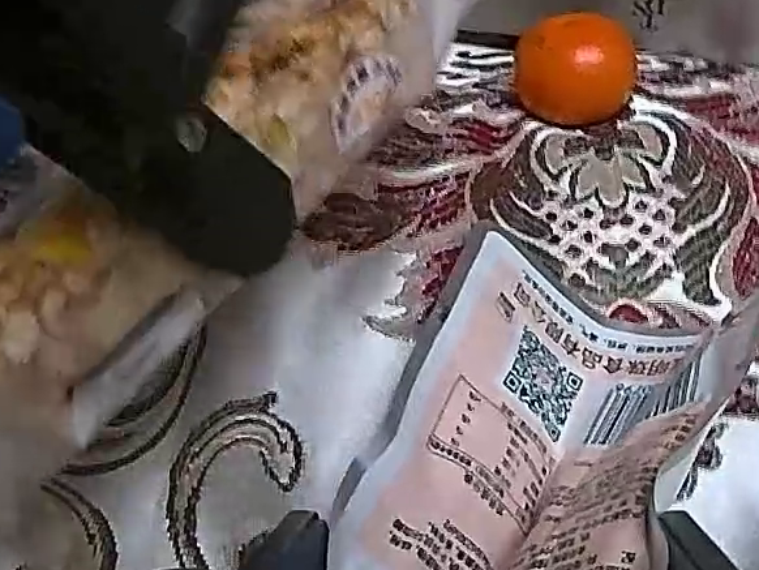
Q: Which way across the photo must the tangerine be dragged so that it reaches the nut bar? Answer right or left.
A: left
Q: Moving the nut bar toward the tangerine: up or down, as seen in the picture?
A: up
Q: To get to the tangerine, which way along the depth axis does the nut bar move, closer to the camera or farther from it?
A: farther
